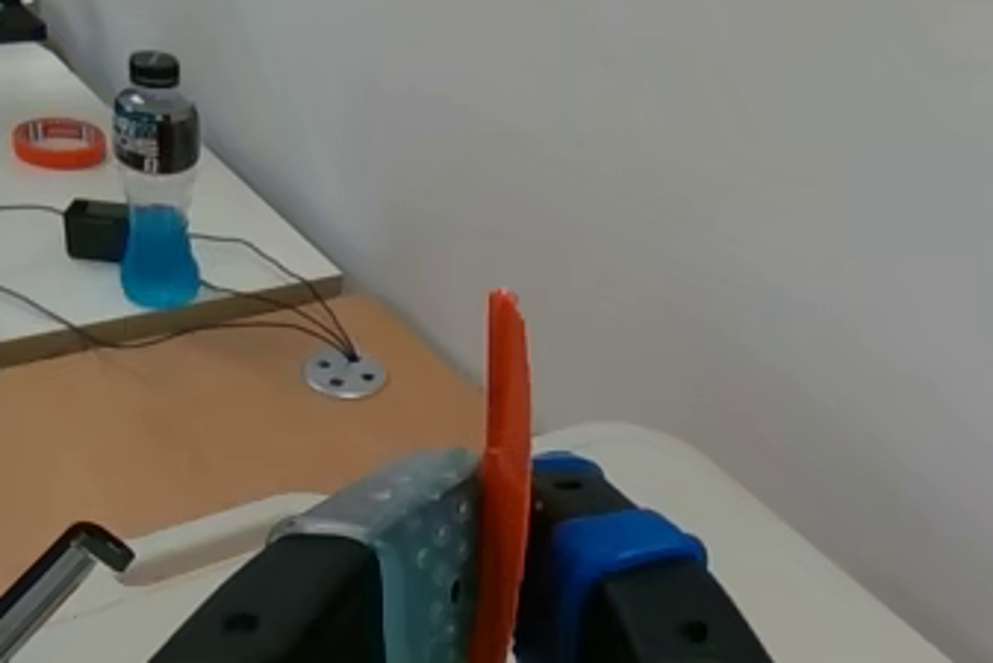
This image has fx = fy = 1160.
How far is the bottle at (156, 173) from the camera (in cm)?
104.2
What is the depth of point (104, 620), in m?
0.50
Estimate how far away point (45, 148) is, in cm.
122.8
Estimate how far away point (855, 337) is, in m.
0.75
